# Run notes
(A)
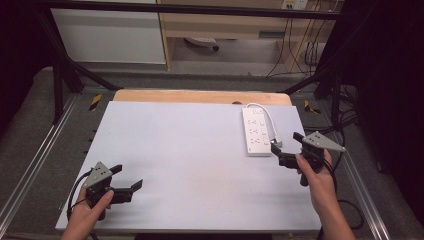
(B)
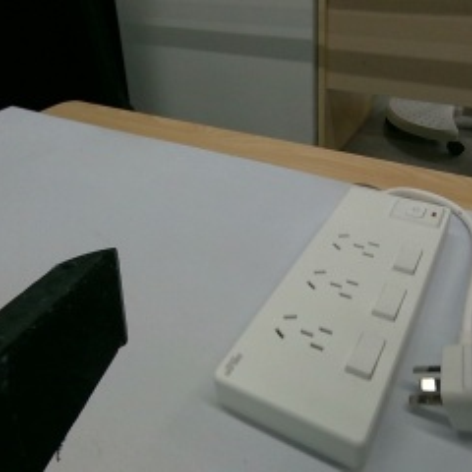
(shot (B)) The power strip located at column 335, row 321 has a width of 0.083 metres.
